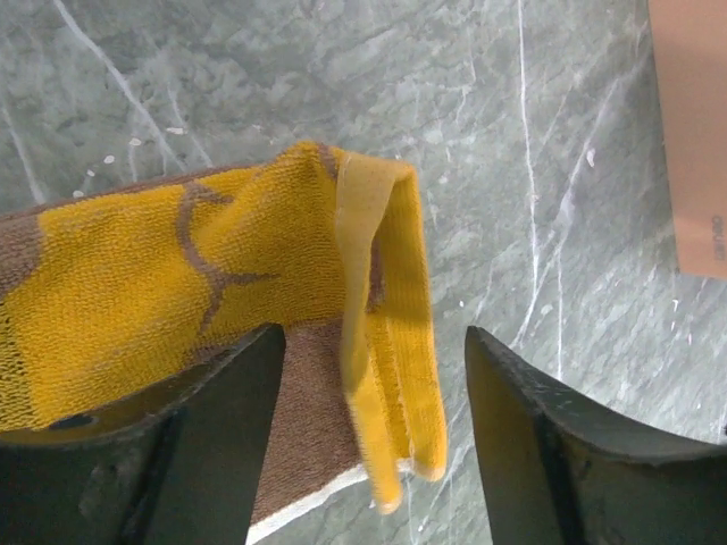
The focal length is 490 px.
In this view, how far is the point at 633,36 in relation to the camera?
0.263 metres

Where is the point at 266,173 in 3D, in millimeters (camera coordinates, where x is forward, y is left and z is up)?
(139, 27, 28)

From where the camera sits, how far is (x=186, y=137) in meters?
0.156

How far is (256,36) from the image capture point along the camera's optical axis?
0.162 meters

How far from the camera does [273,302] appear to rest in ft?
0.499

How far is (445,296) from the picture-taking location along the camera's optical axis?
0.221m

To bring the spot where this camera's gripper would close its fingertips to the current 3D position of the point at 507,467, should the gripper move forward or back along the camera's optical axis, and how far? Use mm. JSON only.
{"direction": "back", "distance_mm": 54}

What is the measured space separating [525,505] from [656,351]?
30.2 cm

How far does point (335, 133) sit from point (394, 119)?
0.027 m

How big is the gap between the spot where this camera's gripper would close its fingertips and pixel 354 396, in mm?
23

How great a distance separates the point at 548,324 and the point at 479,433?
0.513ft

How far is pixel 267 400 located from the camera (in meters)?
0.134

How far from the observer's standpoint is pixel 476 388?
0.415 ft

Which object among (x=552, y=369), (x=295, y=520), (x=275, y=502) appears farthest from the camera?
(x=552, y=369)

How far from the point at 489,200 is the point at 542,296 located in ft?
0.217

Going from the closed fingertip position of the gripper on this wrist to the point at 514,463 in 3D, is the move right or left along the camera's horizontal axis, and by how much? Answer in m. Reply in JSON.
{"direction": "right", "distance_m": 0.025}

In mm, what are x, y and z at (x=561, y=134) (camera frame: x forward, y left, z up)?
(245, -102, 71)

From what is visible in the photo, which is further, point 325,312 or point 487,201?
point 487,201

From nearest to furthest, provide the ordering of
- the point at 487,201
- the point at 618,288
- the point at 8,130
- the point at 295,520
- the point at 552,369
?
the point at 8,130 → the point at 295,520 → the point at 487,201 → the point at 552,369 → the point at 618,288

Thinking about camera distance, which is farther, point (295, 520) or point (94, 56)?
point (295, 520)

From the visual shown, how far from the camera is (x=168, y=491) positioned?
0.076 m

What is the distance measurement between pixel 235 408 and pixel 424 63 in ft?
0.505

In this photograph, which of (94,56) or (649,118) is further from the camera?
(649,118)

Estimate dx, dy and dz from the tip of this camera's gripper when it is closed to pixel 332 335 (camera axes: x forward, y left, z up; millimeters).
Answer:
(16, 13, -3)

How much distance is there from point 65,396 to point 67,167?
0.207 feet

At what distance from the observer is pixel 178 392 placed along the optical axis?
0.300ft

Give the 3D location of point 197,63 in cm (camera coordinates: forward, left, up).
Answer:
(15.4, 5.1, 6.5)
